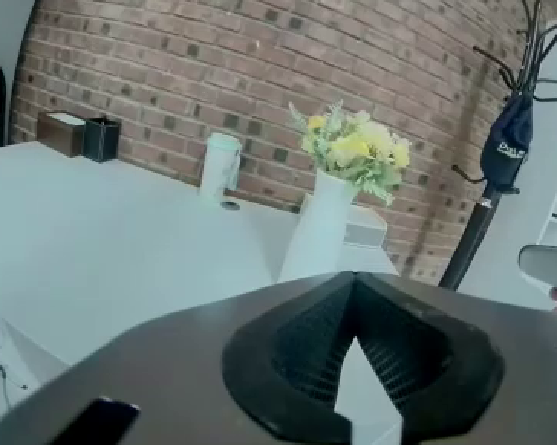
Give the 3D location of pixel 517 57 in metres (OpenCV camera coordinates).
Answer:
(0.985, -0.660, 0.457)

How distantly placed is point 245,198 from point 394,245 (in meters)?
0.594

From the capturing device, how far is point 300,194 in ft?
2.532

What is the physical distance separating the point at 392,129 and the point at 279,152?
0.389 metres

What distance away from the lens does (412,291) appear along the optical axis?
0.087 m

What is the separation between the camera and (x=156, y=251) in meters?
0.460

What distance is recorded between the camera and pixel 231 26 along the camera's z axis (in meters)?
0.549

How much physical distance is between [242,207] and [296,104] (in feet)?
1.149

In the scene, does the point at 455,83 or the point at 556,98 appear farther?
the point at 455,83

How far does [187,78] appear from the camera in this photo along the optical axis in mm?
627

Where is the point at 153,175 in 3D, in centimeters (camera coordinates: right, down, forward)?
(-40.5, -13.4, 73.3)

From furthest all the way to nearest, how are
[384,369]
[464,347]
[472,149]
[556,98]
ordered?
[472,149] → [556,98] → [384,369] → [464,347]

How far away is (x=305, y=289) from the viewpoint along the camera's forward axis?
10.0 cm

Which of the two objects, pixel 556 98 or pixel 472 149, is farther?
pixel 472 149

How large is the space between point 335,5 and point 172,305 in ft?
2.781

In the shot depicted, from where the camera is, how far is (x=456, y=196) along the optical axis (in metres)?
0.758

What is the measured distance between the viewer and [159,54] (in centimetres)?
59.7

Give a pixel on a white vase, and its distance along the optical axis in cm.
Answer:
(322, 228), 36.4 cm
